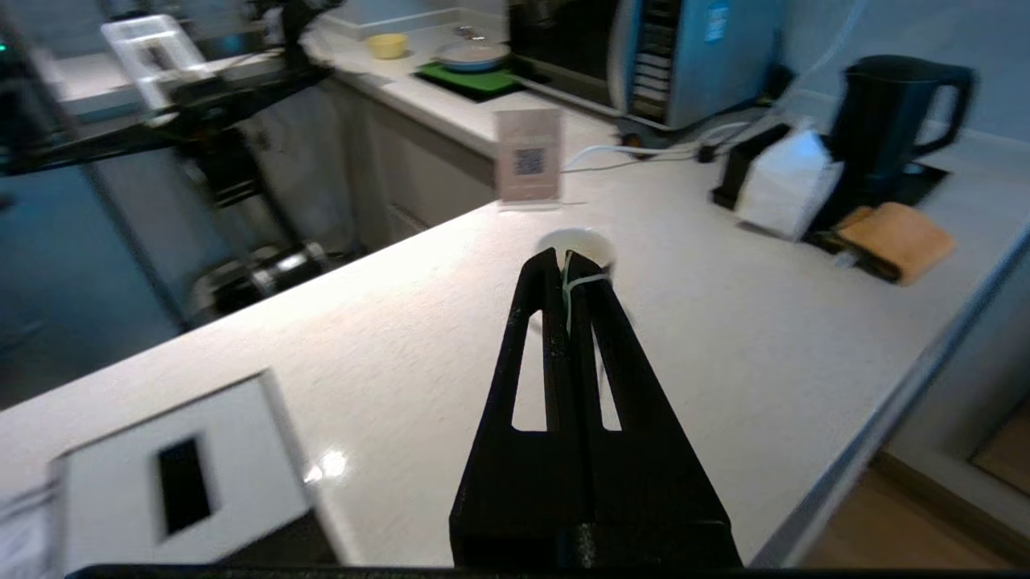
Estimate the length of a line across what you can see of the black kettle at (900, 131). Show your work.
True span ≈ 18.1 cm
Edges: (837, 116), (950, 143)
Apparent span = √((950 − 837)² + (143 − 116)²) = 116 px
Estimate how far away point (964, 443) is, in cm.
116.7
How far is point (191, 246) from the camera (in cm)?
172.0
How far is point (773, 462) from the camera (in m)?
0.484
